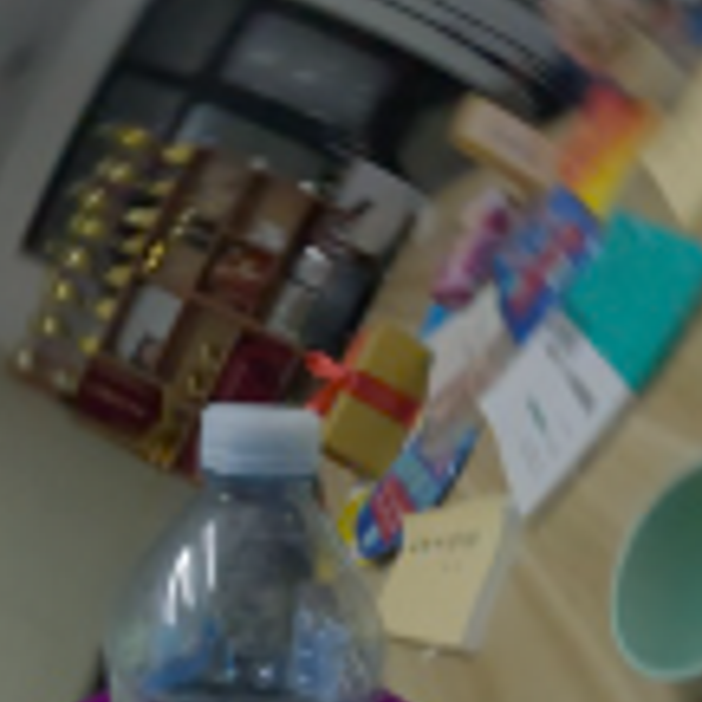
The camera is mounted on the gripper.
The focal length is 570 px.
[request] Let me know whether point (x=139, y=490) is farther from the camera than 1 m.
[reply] yes
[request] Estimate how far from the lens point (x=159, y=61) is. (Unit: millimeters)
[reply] 3217 mm
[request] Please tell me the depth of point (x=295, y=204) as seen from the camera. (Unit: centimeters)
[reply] 323.2 cm
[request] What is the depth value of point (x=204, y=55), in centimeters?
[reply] 324.9 cm
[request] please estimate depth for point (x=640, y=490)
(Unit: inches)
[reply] 13.4 in
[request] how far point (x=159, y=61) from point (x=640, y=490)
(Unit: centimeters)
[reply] 376.2 cm
